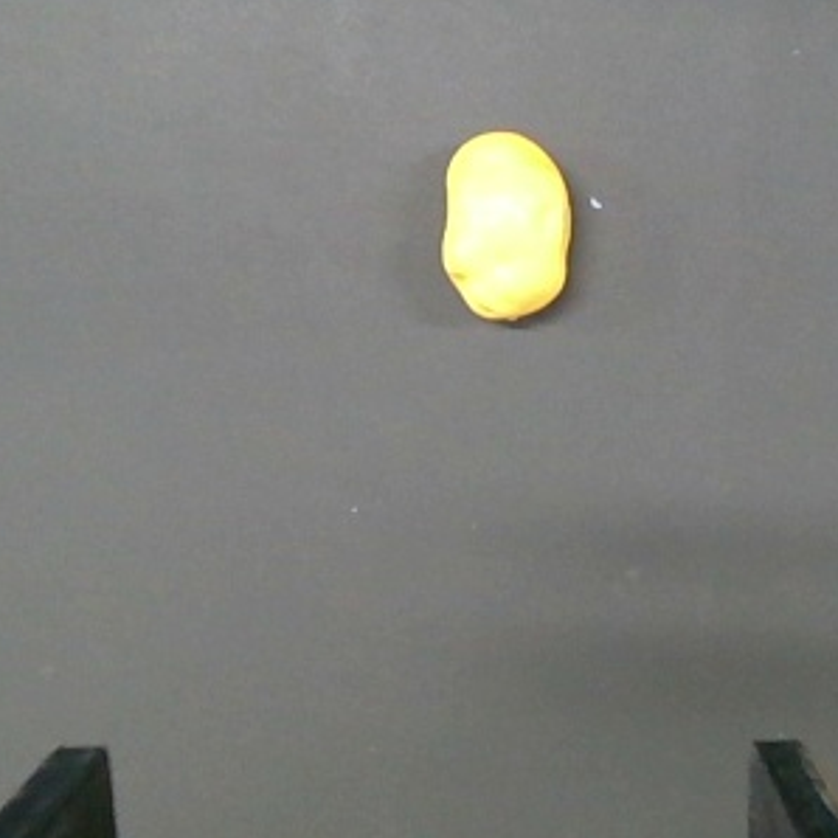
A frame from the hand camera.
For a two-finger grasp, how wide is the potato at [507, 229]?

Around 6.5 cm across.

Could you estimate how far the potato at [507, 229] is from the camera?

Roughly 53.5 cm from the viewpoint.

